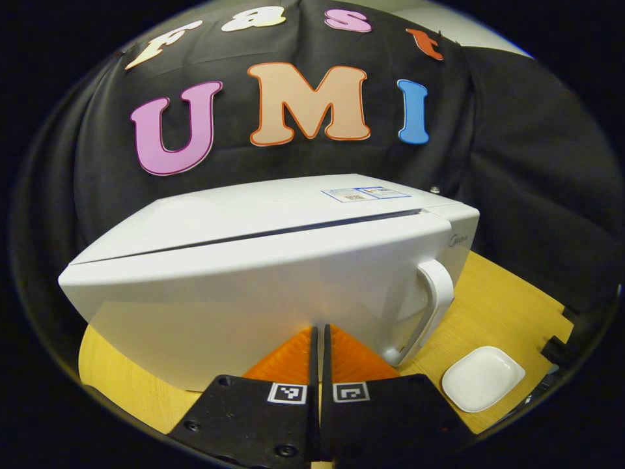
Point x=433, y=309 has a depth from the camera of 132 mm.
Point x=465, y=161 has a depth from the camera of 677 mm.
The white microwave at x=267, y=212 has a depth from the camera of 164 mm.
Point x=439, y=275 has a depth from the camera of 136 mm.
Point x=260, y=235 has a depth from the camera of 128 mm.
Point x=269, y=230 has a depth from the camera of 129 mm.
